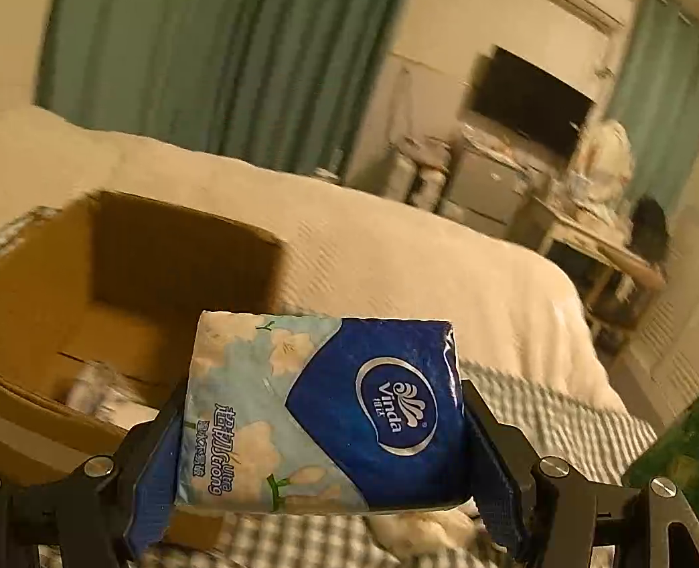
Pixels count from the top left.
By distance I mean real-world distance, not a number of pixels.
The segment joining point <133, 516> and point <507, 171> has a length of 225 cm.
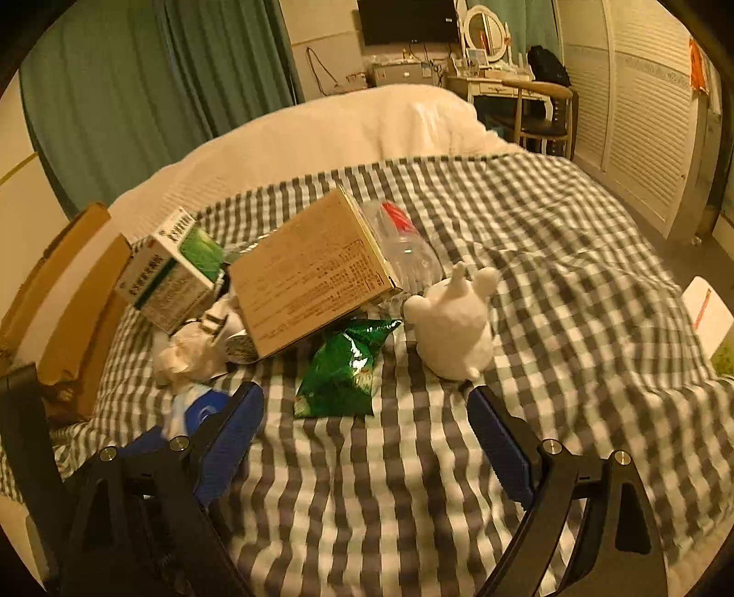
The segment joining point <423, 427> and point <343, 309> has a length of 8 cm.
